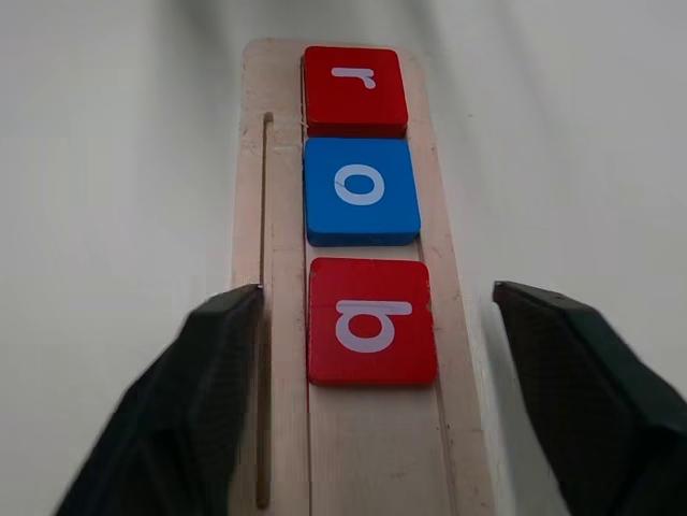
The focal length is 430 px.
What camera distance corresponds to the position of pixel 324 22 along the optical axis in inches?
6.21

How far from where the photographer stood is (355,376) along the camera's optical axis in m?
0.099

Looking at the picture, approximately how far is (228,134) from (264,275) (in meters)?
0.050

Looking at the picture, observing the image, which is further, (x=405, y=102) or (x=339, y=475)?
(x=405, y=102)

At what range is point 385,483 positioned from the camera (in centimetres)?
9.8

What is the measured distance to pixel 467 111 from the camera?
0.491 ft

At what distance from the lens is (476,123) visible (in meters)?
0.148

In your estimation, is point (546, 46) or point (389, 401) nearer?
point (389, 401)

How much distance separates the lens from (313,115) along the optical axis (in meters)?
0.130

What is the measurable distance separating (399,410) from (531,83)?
0.432ft

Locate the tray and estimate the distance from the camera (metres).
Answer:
(353,453), 0.099 metres

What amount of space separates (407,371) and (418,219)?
4.2 cm

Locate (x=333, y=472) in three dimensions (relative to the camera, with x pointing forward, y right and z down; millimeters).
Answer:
(97, -1, 49)

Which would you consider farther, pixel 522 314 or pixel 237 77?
pixel 237 77

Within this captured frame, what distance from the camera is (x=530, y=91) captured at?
0.158m

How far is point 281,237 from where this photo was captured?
0.121 meters

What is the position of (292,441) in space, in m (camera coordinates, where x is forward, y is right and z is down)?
(0.099, -0.011, 0.043)

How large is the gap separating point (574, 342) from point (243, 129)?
110 mm
